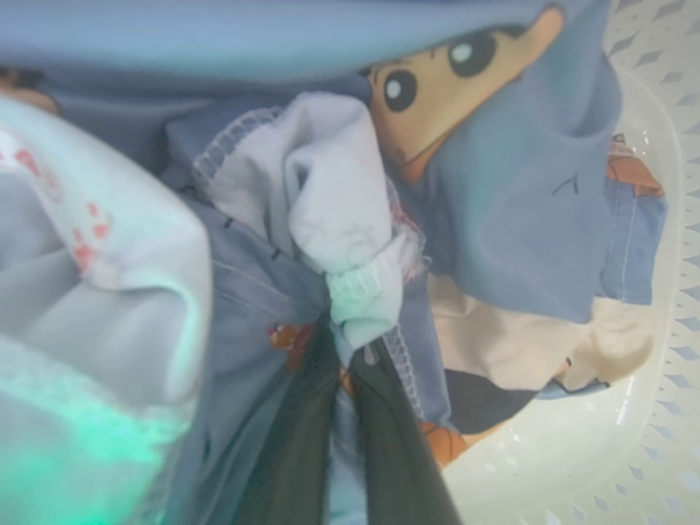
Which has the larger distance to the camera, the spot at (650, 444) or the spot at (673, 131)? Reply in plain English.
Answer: Between the spot at (650, 444) and the spot at (673, 131), the more distant from the lens is the spot at (650, 444).
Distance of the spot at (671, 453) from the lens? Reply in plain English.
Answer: In this image, the depth of the spot at (671, 453) is roughly 12.6 cm.
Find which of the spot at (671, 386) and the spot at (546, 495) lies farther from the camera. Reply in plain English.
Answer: Of the spot at (671, 386) and the spot at (546, 495), the camera is farther from the spot at (546, 495).
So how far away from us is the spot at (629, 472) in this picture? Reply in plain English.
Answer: Seen from the camera, the spot at (629, 472) lies at a depth of 13.8 cm.
